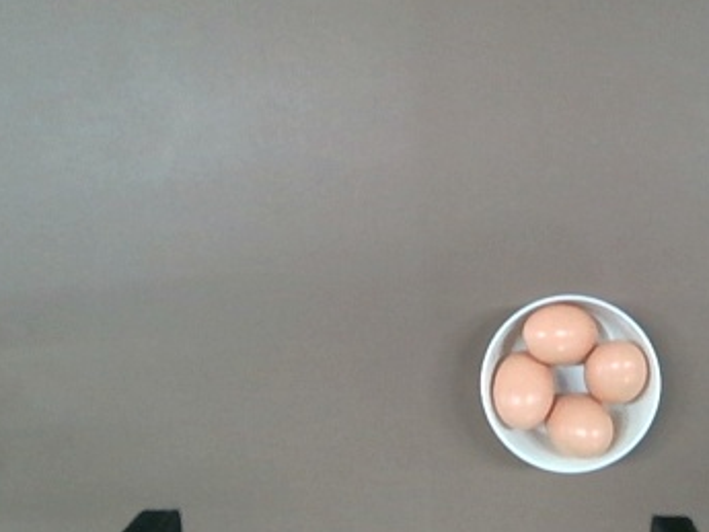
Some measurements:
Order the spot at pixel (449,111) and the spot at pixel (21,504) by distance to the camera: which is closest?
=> The spot at pixel (449,111)
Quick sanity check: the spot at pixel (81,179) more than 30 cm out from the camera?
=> Yes
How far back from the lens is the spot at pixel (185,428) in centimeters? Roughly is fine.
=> Approx. 63 cm
